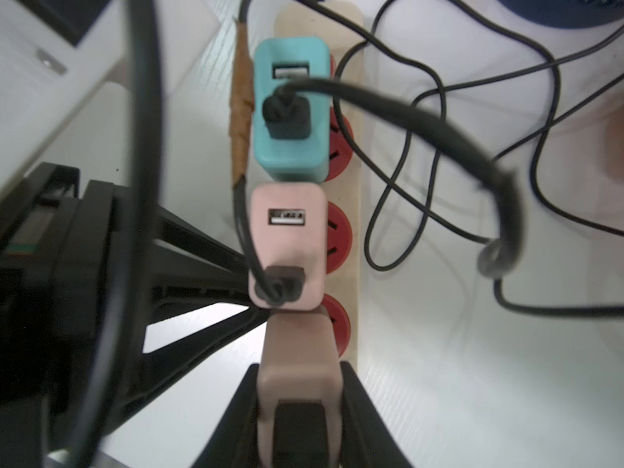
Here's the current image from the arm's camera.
far object the spot at pixel column 325, row 411 vs the spot at pixel column 599, row 399: the spot at pixel column 599, row 399
nearest pick (the spot at pixel column 166, row 346, the spot at pixel column 390, row 77): the spot at pixel column 166, row 346
the spot at pixel column 93, row 270 distance to camera: 0.064 m
